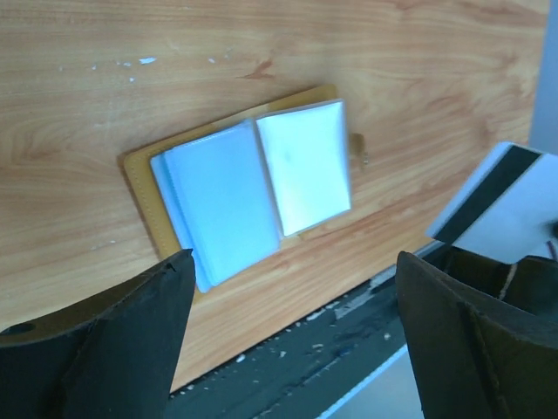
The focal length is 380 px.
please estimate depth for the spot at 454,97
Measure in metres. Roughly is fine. 0.40 metres, roughly.
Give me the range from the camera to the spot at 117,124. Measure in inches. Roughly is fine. I'd say 8 inches.
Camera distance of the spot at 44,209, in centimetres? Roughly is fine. It's about 19 centimetres away.
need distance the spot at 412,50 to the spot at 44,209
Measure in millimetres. Somewhere around 318 millimetres.
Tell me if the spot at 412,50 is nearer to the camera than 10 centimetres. nope
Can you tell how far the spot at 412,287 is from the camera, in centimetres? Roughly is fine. Maybe 13 centimetres.
